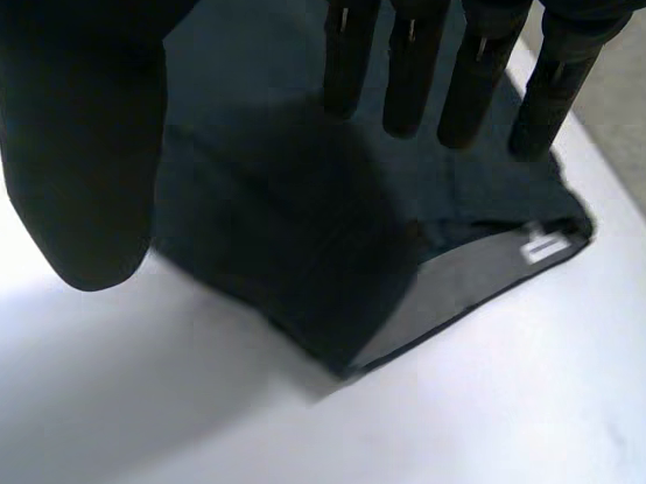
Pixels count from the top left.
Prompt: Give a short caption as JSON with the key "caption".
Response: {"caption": "Dark robot fingers above a dark piece of fabric on a white surface"}

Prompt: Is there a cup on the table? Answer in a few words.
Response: No, there's no cup.

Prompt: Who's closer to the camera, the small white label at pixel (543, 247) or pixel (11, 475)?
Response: Pixel (11, 475).

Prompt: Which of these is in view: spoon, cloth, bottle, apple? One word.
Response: Cloth

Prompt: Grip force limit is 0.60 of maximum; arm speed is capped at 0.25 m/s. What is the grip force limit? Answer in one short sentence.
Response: The grip force limit is 0.60 of maximum.

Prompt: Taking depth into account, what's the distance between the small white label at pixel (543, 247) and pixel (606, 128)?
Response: ~14.4 in.

